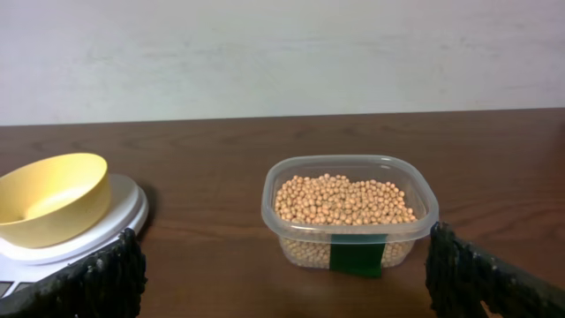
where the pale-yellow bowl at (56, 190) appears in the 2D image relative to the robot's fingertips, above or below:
above
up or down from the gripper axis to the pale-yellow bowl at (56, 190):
down
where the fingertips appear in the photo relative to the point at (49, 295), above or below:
above
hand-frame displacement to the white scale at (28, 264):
left by 9.5 inches, down by 5.3 inches, forward by 5.2 inches
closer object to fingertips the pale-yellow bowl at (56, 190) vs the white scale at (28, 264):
the white scale
